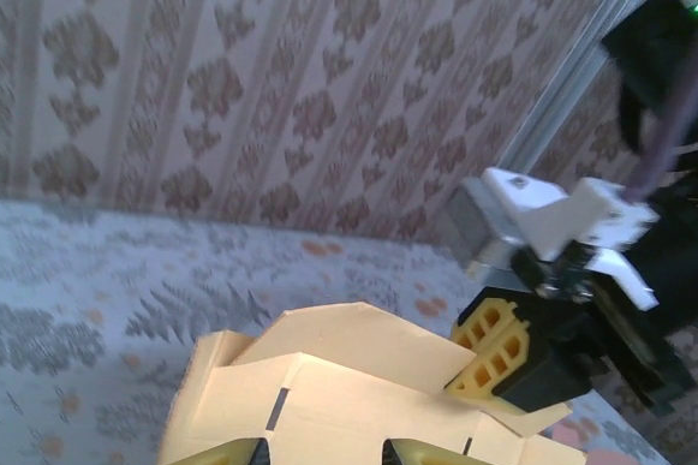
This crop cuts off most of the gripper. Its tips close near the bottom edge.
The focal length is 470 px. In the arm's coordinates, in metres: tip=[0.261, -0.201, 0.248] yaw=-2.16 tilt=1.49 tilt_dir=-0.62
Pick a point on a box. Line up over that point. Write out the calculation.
Box: pixel (338, 421)
Spot straight below the gripper: below the image
Gap right in the image ~ 0.044 m
Gap up in the image ~ 0.100 m
Image right, in the arm's axes = (cos(yaw), sin(yaw)) = (cos(-2.16), sin(-2.16)) = (-0.556, -0.831)
Image up, in the arm's axes = (-sin(yaw), cos(yaw)) = (0.831, -0.556)
Move = gap right * image right + gap up * image up = 0.044 * (-0.556, -0.831) + 0.100 * (0.831, -0.556) = (0.059, -0.092) m
Target = tip + move = (0.261, -0.201) + (0.059, -0.092) = (0.320, -0.293) m
Distance to move = sqrt(0.059**2 + (-0.092)**2) = 0.109 m
Lined up before the move (within 0.02 m)? 0.109 >= 0.02, so no
